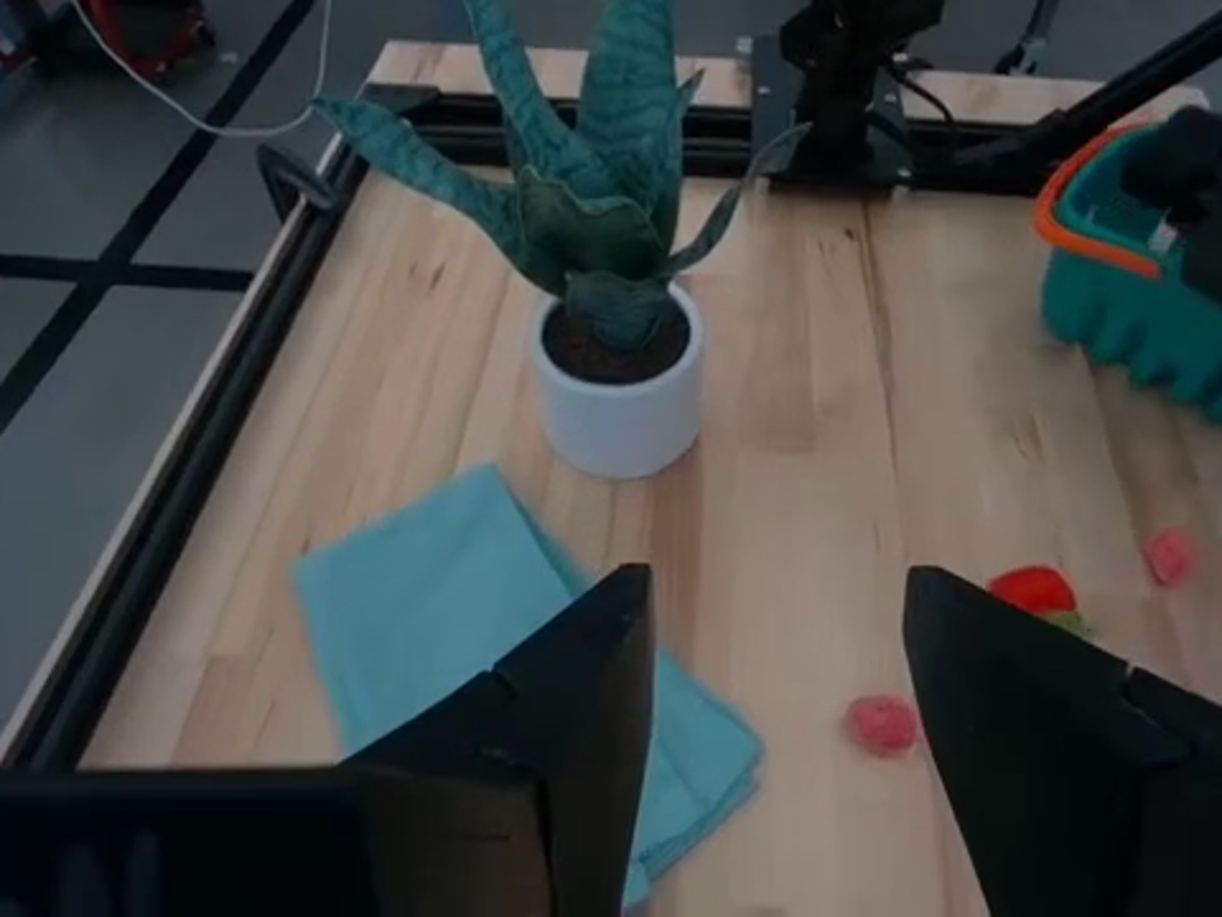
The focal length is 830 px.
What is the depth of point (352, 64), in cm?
240.9
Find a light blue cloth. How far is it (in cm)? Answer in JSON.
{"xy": [426, 594], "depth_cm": 41.4}
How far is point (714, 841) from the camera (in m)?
0.360
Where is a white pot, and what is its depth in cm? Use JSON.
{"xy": [625, 429], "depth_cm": 44.1}
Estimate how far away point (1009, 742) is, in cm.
7.8
